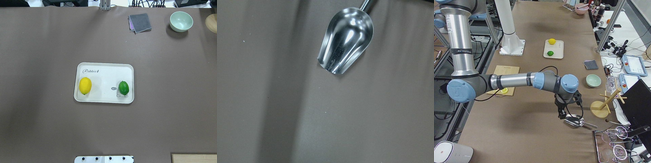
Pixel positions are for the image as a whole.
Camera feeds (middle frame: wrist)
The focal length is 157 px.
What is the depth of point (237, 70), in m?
0.381
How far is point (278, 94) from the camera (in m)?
0.384
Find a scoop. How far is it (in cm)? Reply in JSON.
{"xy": [347, 40], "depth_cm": 34.1}
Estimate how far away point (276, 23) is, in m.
0.371
